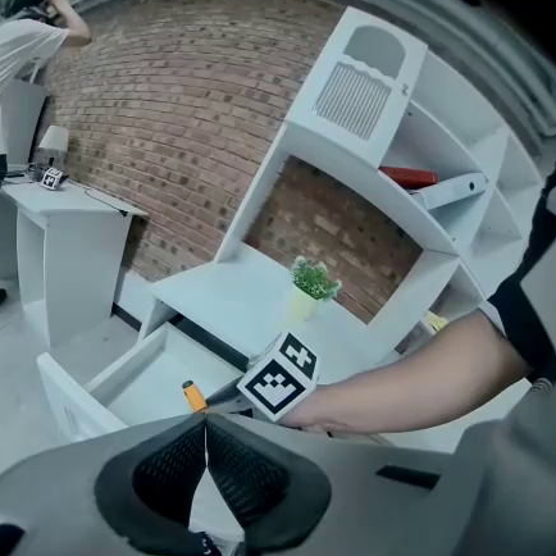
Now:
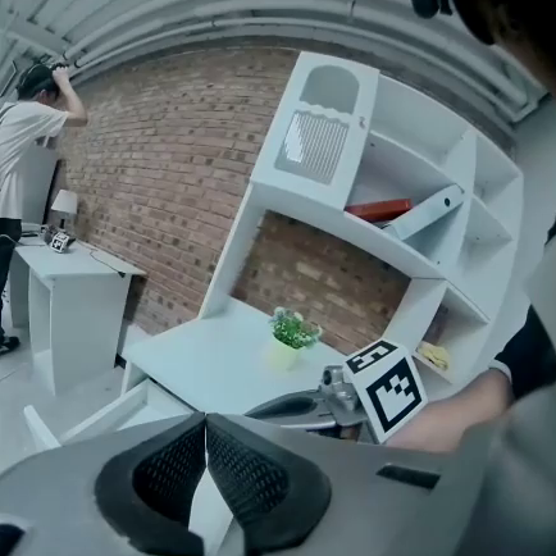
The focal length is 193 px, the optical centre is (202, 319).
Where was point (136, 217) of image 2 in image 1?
[138, 152]
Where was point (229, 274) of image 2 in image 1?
[247, 219]
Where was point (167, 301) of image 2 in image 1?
[170, 246]
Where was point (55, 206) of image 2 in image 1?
[43, 144]
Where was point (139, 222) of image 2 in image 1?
[141, 158]
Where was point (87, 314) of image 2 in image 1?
[85, 257]
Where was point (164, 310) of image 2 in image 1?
[167, 256]
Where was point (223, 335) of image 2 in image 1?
[241, 280]
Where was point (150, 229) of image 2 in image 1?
[154, 166]
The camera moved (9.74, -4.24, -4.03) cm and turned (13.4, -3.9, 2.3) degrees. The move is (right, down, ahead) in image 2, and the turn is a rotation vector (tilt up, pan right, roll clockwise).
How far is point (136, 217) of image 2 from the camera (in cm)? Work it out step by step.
Match in image 1: (138, 152)
Lens distortion: too large to triangulate
Estimated depth ≈ 113.0 cm
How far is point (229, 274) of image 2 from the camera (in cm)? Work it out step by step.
Match in image 1: (247, 219)
Lens distortion: too large to triangulate
Estimated depth ≈ 78.2 cm
